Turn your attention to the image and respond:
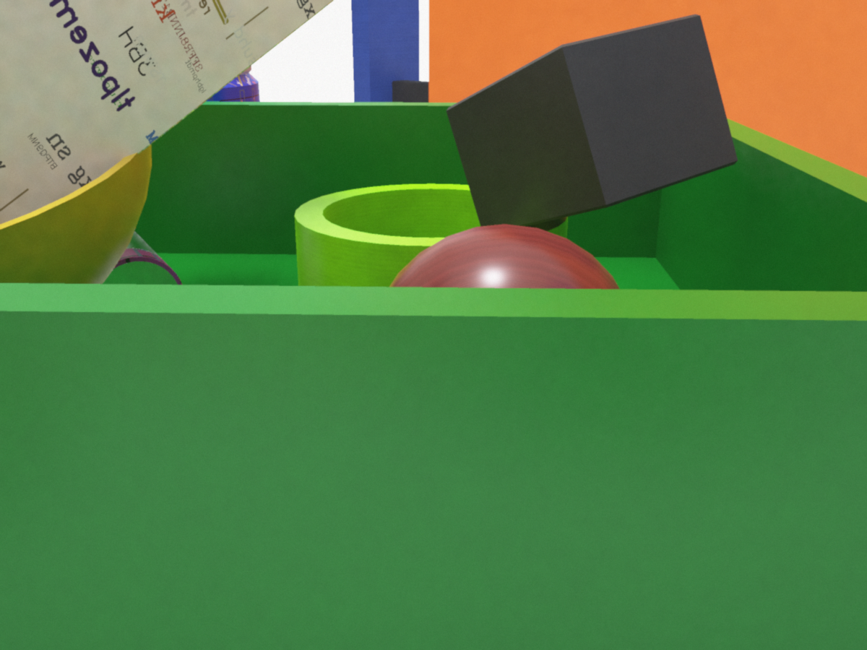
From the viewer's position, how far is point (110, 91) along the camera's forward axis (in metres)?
0.242

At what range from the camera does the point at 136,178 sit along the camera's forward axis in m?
0.258

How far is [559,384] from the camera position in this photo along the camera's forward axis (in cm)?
13.1

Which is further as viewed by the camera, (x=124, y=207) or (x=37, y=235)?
(x=124, y=207)

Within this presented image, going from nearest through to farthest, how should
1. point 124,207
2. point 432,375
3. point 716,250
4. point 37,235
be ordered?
point 432,375 → point 37,235 → point 124,207 → point 716,250

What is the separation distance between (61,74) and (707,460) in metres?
0.194

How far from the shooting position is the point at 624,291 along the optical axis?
5.46 inches

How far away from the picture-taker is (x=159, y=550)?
14.4 centimetres

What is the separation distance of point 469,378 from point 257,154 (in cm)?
30.3

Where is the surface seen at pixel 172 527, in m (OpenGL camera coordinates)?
(-0.043, -0.034, -0.142)

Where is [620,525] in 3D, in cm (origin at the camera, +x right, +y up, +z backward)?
(3.1, -3.3, -13.9)

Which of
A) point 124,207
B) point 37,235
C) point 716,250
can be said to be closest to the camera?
point 37,235

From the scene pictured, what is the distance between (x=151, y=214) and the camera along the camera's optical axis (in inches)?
16.46

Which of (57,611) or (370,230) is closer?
(57,611)

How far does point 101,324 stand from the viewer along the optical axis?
0.130m

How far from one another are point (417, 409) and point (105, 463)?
5.2 cm

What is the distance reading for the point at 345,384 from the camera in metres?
0.132

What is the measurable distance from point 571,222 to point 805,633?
0.286 meters

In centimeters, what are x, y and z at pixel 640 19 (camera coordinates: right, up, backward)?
(16.4, 24.3, -67.8)

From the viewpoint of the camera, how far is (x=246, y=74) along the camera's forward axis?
0.488 metres

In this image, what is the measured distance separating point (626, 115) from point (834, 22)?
46.7 cm

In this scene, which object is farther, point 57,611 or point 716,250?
point 716,250

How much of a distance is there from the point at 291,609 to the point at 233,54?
18.3 centimetres
